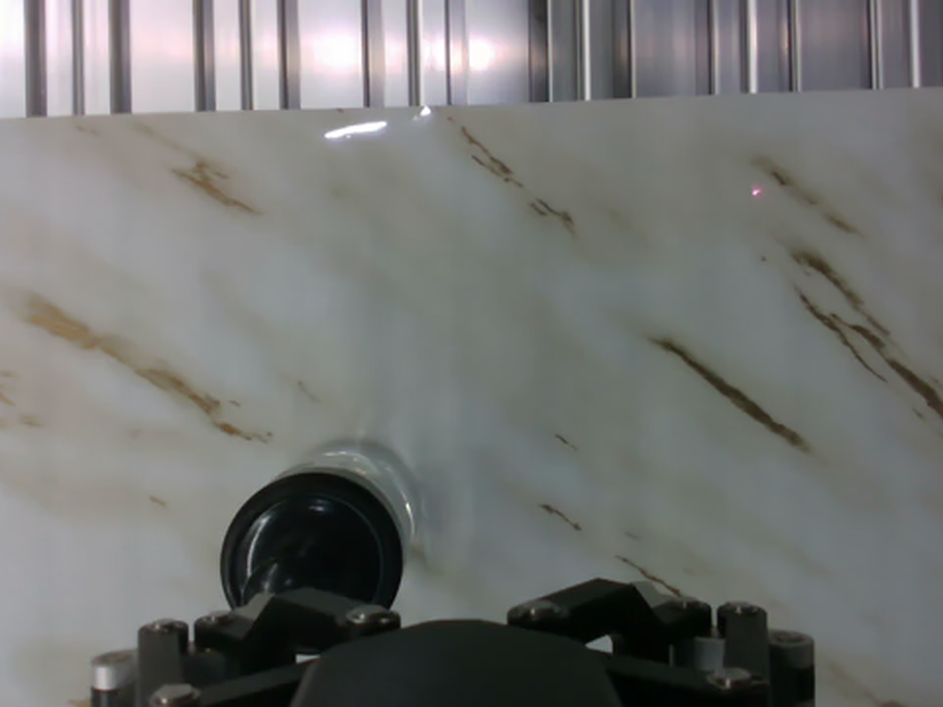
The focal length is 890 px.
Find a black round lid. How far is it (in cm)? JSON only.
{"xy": [313, 539], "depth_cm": 30.4}
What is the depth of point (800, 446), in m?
0.435
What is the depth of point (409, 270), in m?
0.430
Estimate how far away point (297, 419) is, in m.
0.429
